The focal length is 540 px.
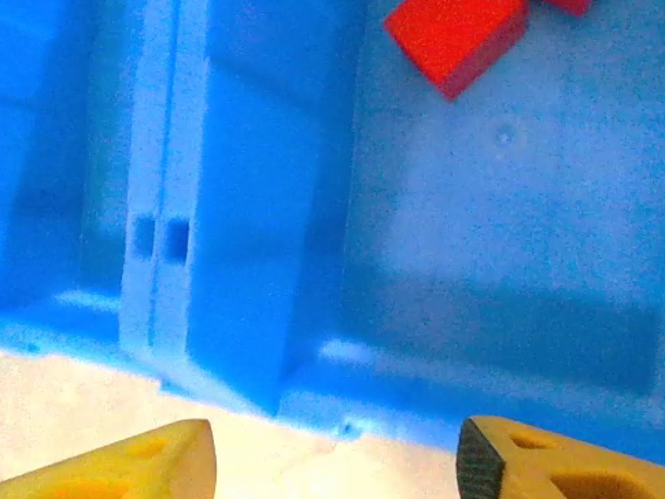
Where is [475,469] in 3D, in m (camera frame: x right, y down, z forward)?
(0.022, 0.034, 0.084)

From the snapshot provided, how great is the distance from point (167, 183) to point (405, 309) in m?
0.124

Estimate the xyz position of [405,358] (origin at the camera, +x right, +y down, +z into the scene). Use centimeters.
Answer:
(3.1, 4.6, 23.0)

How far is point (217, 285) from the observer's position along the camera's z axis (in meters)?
0.150

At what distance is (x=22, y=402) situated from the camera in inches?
12.57

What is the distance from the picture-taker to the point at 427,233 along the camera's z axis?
226mm

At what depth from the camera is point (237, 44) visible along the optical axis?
0.146 metres

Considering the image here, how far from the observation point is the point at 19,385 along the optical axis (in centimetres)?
31.9

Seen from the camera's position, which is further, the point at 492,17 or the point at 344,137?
the point at 344,137

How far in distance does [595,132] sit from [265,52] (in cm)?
12.7

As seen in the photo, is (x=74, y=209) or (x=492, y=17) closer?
(x=492, y=17)

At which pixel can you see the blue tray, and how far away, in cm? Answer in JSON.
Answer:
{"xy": [499, 188], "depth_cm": 21.5}

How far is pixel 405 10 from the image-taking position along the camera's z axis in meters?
0.194

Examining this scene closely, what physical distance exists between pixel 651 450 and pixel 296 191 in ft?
0.454

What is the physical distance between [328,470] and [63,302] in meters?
0.162

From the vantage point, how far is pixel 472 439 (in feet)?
0.280

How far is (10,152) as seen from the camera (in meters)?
0.251

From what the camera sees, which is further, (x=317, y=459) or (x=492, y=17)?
(x=317, y=459)
